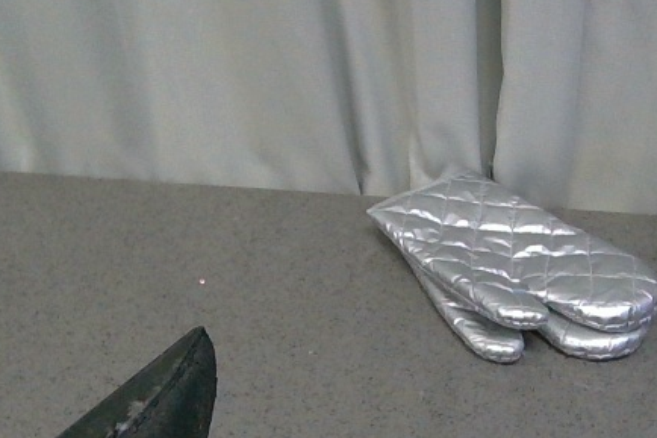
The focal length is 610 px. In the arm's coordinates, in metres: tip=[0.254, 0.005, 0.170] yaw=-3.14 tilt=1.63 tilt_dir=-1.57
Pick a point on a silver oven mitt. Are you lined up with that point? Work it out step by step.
Silver oven mitt: pixel (518, 269)
Going straight down, the gripper lands: below the image
Offset right in the image ≈ 0.098 m
Offset up in the image ≈ 0.383 m
Image right, in the arm's axes = (cos(yaw), sin(yaw)) = (cos(-3.14), sin(-3.14)) = (-1.000, -0.002)
Image up, in the arm's axes = (-sin(yaw), cos(yaw)) = (0.002, -1.000)
Move = offset right × image right + offset up × image up = 0.098 × (-1.000, -0.002) + 0.383 × (0.002, -1.000) = (-0.097, -0.383) m
Target = tip + move = (0.254, 0.005) + (-0.097, -0.383) = (0.157, -0.378) m
Length of the move = √((-0.097)² + (-0.383)²) = 0.395 m
Lined up (within 0.02 m)? 0.395 ≥ 0.02, so no
